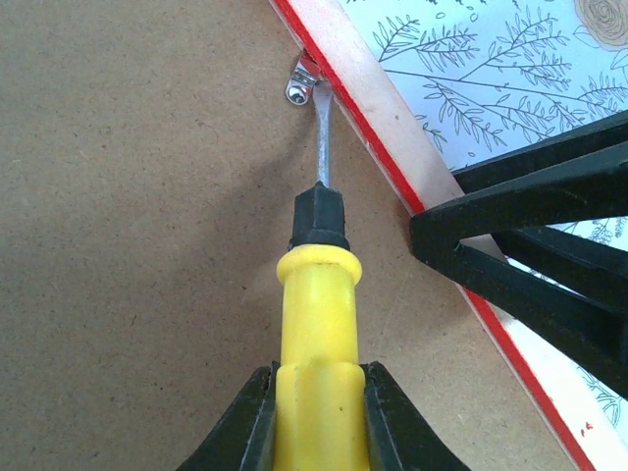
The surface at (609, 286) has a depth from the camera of 11.8 cm.
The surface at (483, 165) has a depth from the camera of 13.4 cm.
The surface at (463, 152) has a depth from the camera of 16.4 cm.
